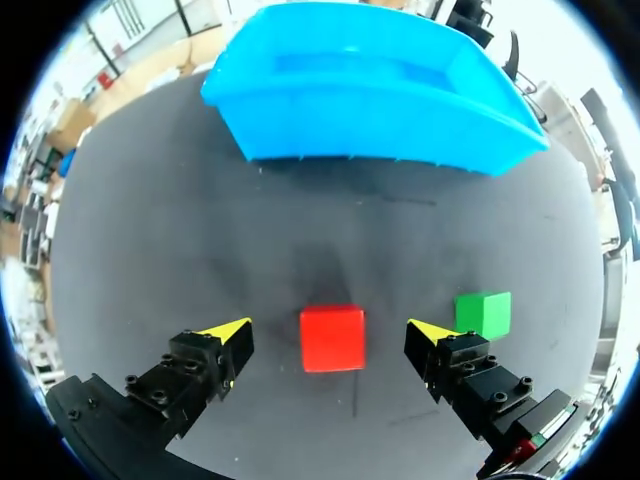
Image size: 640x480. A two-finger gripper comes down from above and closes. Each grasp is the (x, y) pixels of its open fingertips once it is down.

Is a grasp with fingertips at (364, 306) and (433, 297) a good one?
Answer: No

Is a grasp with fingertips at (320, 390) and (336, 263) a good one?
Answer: Yes

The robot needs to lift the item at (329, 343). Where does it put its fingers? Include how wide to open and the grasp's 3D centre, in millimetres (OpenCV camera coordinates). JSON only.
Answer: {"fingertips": [[283, 332], [374, 328]], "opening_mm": 51, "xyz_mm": [0, 48, 110]}

